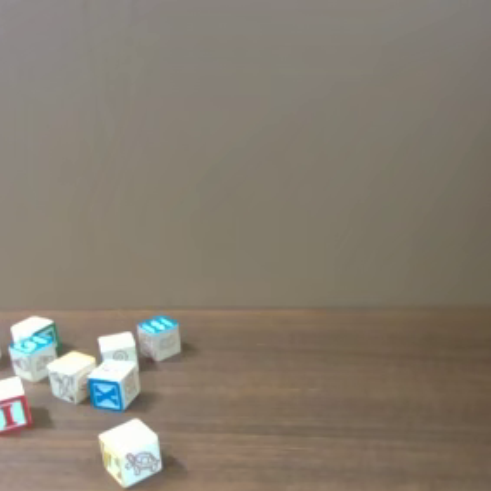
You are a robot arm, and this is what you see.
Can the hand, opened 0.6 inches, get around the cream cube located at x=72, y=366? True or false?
false
